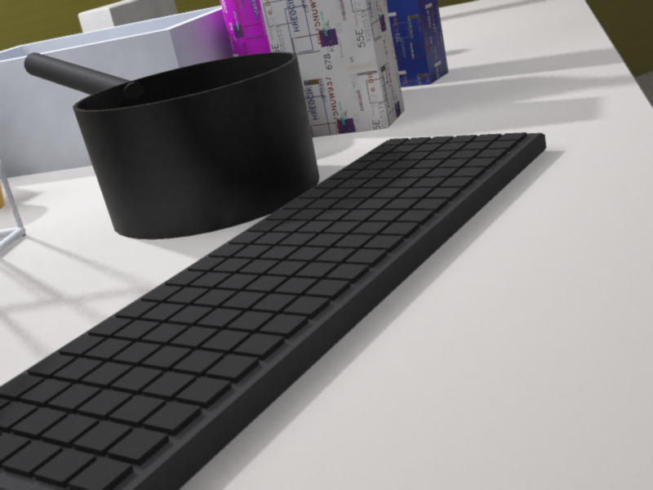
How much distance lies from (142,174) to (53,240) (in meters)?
0.119

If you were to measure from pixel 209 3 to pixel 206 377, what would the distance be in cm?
318.5

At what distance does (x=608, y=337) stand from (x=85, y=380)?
223mm

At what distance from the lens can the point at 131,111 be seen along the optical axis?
0.562 metres

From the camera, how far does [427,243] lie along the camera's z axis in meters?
0.461

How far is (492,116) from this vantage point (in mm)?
734

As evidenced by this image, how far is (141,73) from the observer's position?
0.832 metres

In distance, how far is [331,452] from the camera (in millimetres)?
312

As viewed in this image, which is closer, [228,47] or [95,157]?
[95,157]

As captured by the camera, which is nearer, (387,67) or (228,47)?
(387,67)

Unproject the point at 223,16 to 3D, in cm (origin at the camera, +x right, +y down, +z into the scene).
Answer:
(-11.4, -25.2, 93.9)

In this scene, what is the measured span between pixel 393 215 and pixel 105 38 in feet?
2.178

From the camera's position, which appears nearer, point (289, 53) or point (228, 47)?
point (289, 53)

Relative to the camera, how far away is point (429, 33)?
36.14 inches

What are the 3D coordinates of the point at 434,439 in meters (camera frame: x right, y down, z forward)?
(0.039, 0.070, 0.306)

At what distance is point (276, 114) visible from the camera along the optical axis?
59.1cm

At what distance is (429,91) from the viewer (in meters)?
0.886

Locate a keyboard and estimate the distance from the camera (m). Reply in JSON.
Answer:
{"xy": [243, 320], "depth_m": 0.397}
